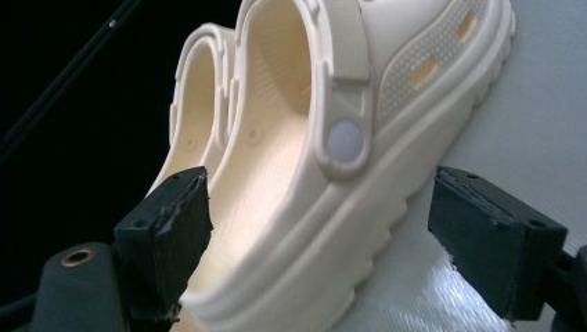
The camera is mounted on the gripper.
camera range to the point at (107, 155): 52 centimeters
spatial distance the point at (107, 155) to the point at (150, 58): 18 centimeters
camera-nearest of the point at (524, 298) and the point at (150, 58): the point at (524, 298)
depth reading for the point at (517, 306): 7 centimeters
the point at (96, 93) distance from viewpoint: 48 centimeters
